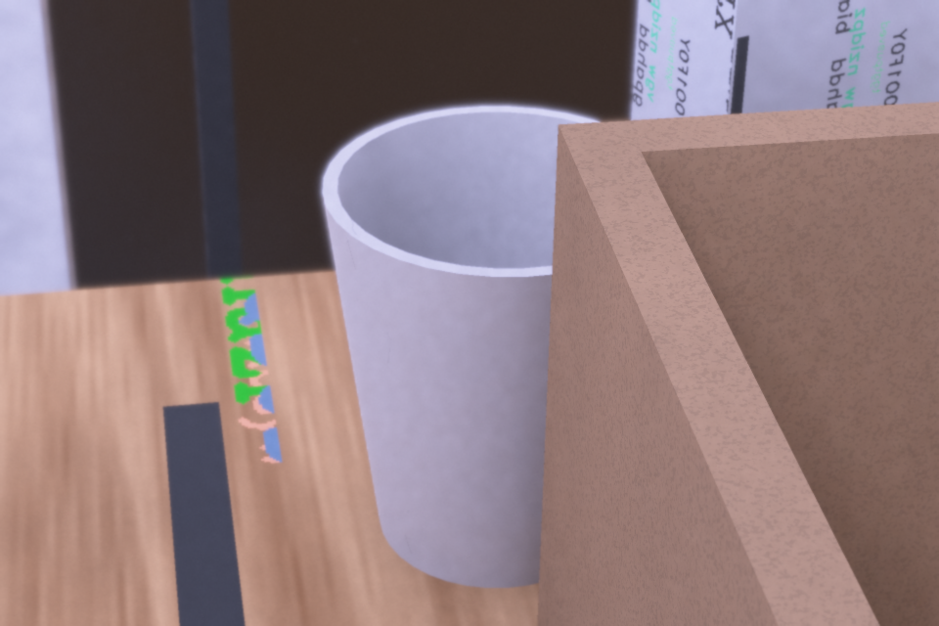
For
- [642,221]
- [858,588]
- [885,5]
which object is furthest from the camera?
[885,5]

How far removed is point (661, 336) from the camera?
27.5 cm

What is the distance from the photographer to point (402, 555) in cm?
42.3

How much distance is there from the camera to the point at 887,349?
350 millimetres

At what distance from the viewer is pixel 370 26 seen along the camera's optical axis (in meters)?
2.664

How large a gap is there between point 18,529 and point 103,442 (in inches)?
1.36

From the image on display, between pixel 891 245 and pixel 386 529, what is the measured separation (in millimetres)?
136

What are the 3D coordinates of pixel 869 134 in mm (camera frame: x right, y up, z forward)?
(65, 29, 328)

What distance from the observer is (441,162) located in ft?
1.389

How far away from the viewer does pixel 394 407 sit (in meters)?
0.395

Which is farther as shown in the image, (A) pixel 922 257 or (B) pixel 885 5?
(B) pixel 885 5

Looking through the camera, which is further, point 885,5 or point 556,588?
point 885,5

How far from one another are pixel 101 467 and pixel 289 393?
0.162 ft

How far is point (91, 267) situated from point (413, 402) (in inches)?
70.13

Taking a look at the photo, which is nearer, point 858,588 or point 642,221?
point 858,588

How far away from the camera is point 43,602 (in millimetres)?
410

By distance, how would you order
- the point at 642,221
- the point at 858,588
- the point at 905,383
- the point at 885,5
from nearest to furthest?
the point at 858,588 → the point at 642,221 → the point at 905,383 → the point at 885,5

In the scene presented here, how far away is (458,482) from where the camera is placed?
39.9cm

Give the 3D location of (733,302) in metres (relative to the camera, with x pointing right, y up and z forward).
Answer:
(0.044, 0.002, 0.340)

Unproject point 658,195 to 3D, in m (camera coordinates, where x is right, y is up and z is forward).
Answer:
(0.029, 0.018, 0.309)

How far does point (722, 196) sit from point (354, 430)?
157 mm

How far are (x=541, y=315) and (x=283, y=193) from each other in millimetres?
1919

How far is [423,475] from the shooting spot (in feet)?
1.318
